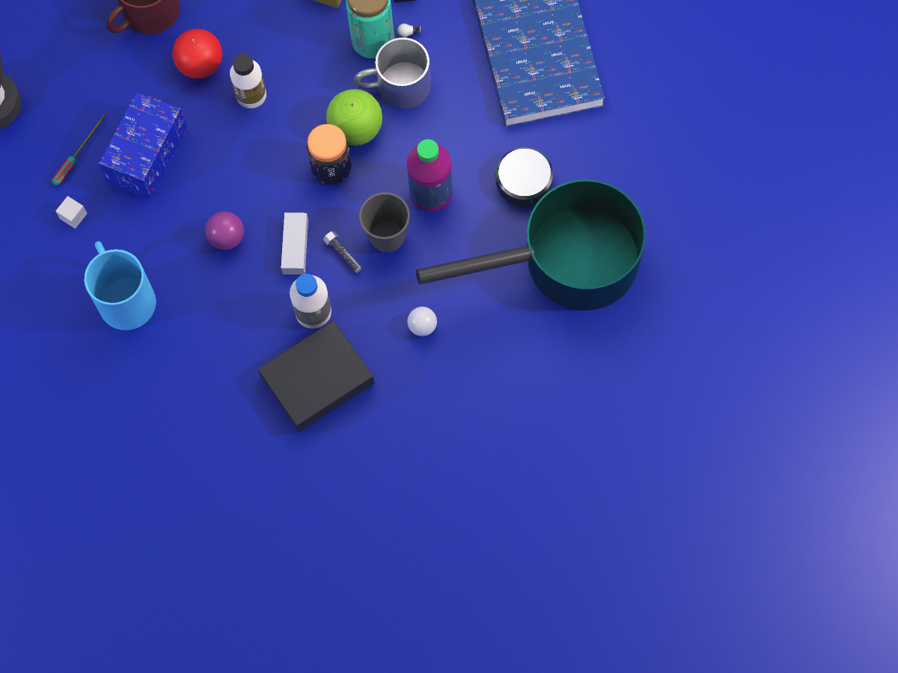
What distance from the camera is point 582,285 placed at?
2844 millimetres

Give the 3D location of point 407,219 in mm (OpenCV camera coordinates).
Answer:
(-60, -170, 2805)

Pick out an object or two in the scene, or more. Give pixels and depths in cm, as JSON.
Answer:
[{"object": "ball", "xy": [224, 230], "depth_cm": 283.2}, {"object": "block", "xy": [71, 211], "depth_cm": 287.4}]

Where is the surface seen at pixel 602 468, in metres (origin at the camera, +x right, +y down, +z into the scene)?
(0.218, 0.188, 2.755)

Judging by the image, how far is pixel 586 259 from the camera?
285.8 cm

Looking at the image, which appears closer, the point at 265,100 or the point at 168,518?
the point at 168,518

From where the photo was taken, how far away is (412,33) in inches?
117.37

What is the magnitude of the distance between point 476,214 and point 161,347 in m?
0.505

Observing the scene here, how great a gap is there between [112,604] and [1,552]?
17.7 cm

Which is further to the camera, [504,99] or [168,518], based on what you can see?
[504,99]

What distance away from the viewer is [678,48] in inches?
117.12

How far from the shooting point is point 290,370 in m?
2.777

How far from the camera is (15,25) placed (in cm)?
301.3

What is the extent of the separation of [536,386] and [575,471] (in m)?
0.138

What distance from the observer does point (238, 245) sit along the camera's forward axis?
113.47 inches

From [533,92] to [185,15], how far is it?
560 millimetres

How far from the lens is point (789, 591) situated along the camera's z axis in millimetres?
2690
